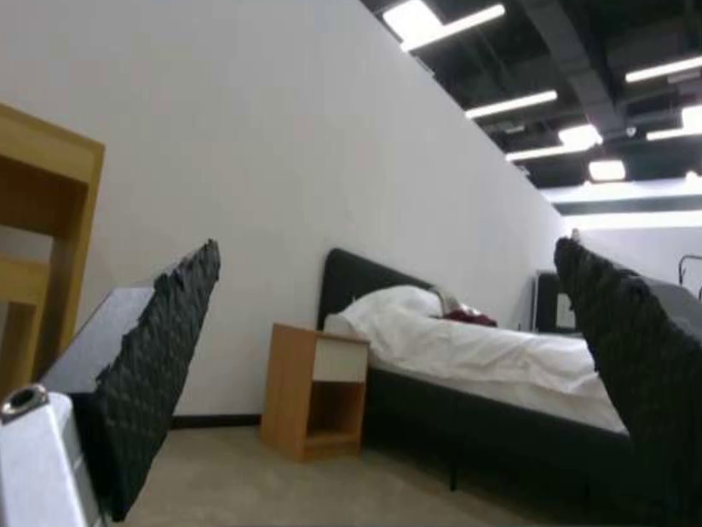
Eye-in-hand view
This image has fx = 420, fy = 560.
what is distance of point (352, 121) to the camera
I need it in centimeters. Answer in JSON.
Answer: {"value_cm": 268.5}
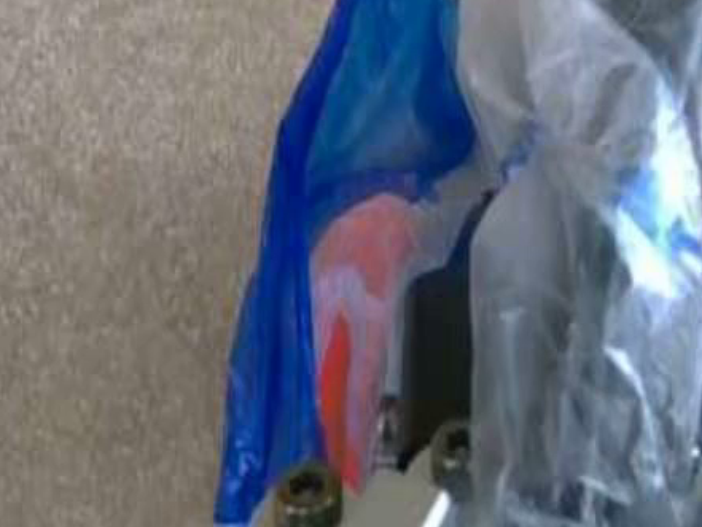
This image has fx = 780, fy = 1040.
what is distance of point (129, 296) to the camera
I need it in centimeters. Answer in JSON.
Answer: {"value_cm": 34.9}
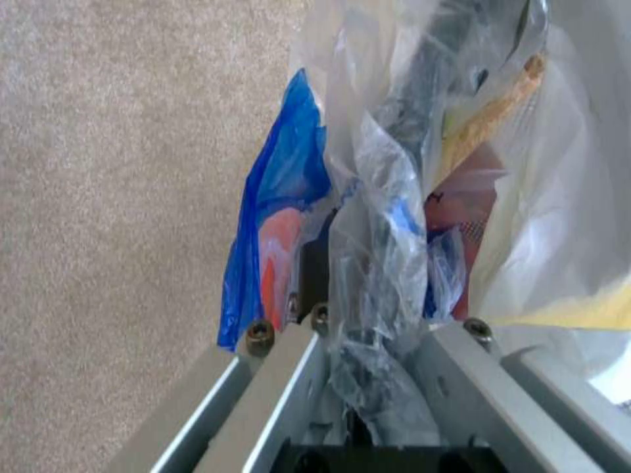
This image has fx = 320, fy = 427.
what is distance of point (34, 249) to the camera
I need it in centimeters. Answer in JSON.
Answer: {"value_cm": 34.7}
